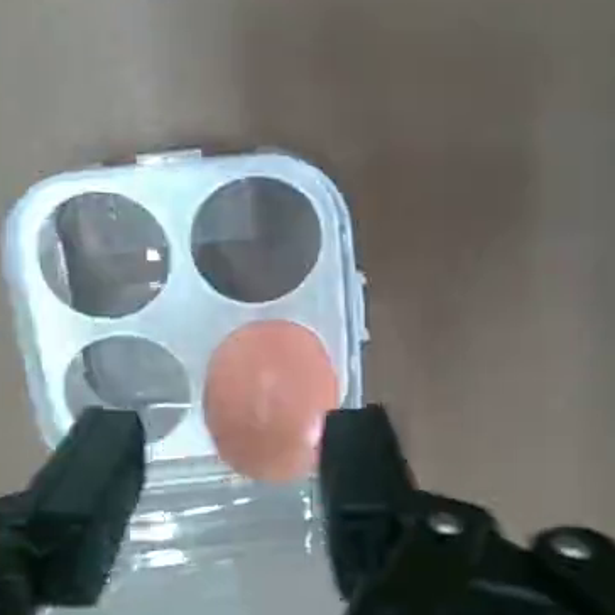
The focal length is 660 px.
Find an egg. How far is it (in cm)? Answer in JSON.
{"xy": [269, 384], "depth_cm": 18.7}
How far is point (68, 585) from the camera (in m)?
0.096
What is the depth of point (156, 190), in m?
0.190
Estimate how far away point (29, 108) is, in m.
0.214
